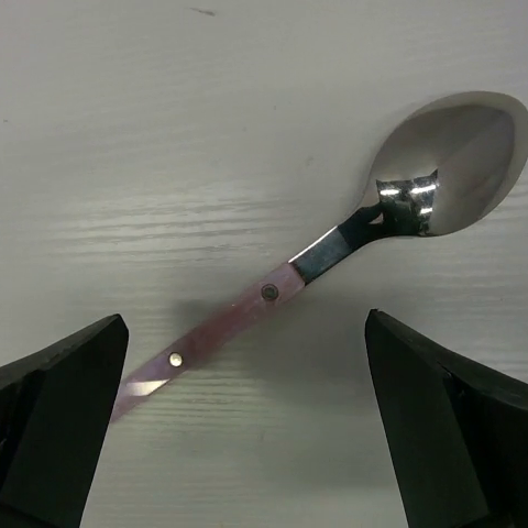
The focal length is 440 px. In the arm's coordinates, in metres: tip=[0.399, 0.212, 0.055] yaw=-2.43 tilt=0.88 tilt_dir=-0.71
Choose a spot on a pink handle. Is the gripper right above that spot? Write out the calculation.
Pink handle: pixel (282, 285)
Going straight down, the gripper lands at: (256, 316)
Offset right in the picture: about 0.009 m
Offset up in the picture: about 0.012 m
Picture right, in the arm's axes = (cos(yaw), sin(yaw)) = (cos(-2.43), sin(-2.43)) = (-0.757, -0.653)
Picture up, in the arm's axes = (-sin(yaw), cos(yaw)) = (0.653, -0.757)
Move = offset right * picture right + offset up * picture up = 0.009 * (-0.757, -0.653) + 0.012 * (0.653, -0.757) = (0.001, -0.015) m
Goal = tip + move = (0.399, 0.212) + (0.001, -0.015) = (0.400, 0.197) m
Length of the move = sqrt(0.001^2 + (-0.015)^2) = 0.015 m
Lined up (within 0.02 m)? 0.015 < 0.02, so yes
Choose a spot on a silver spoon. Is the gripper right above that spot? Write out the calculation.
Silver spoon: pixel (448, 165)
Going straight down, the gripper lands at: (256, 316)
Offset right in the picture: about 0.069 m
Offset up in the picture: about 0.054 m
Picture right, in the arm's axes = (cos(yaw), sin(yaw)) = (cos(-2.43), sin(-2.43)) = (-0.757, -0.653)
Picture up, in the arm's axes = (-sin(yaw), cos(yaw)) = (0.653, -0.757)
Move = offset right * picture right + offset up * picture up = 0.069 * (-0.757, -0.653) + 0.054 * (0.653, -0.757) = (-0.017, -0.086) m
Goal = tip + move = (0.399, 0.212) + (-0.017, -0.086) = (0.382, 0.126) m
Length of the move = sqrt((-0.017)^2 + (-0.086)^2) = 0.088 m
Lined up (within 0.02 m)? 0.088 >= 0.02, so no
